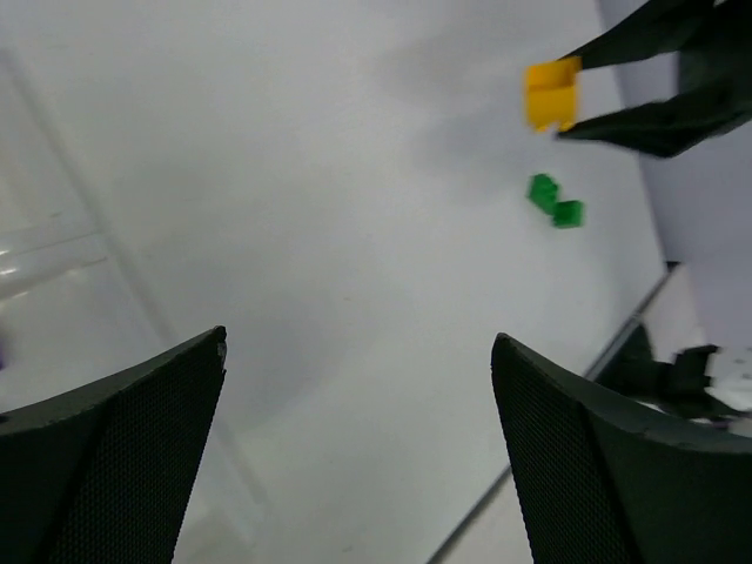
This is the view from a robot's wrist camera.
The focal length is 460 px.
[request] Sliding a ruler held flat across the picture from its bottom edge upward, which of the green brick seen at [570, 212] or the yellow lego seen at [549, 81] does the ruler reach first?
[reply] the green brick
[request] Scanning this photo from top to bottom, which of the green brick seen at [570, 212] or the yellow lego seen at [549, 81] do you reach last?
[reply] the green brick
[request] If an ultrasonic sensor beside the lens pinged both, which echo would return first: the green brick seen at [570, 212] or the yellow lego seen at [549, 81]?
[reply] the yellow lego
